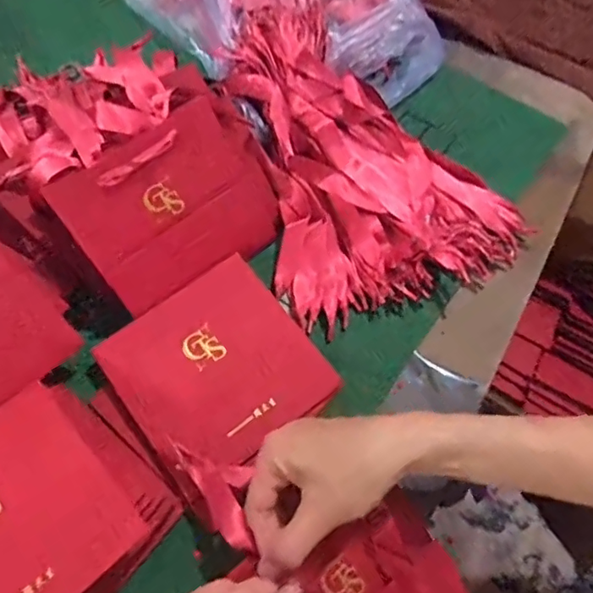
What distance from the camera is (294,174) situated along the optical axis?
48.9 centimetres

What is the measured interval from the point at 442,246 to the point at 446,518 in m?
0.262

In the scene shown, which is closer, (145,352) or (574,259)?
(145,352)

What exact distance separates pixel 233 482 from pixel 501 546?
0.280m

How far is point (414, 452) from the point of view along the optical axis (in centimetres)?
33.4

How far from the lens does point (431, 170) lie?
1.624ft

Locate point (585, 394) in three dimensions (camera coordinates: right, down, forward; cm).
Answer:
(37.1, 12.6, 71.0)

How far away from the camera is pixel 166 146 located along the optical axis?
423 millimetres

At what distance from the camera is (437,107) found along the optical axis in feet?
1.835

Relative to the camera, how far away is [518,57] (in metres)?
0.619

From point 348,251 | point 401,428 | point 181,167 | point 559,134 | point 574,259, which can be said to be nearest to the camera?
point 401,428

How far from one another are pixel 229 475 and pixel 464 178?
32.5 cm

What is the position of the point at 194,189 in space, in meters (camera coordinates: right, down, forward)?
(-0.081, -0.086, 0.443)

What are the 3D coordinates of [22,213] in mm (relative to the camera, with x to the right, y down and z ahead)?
(-224, -68, 460)

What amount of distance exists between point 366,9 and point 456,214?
244 mm

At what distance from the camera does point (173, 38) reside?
589 mm

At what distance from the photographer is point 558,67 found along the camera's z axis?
0.605 metres

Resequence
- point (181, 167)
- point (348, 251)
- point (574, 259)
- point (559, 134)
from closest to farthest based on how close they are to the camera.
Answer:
1. point (181, 167)
2. point (348, 251)
3. point (559, 134)
4. point (574, 259)

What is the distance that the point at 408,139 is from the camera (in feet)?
1.641

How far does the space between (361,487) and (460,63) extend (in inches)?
17.90

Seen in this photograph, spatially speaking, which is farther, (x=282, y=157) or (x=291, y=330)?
(x=282, y=157)

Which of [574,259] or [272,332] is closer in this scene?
[272,332]

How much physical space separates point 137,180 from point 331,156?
0.172 m
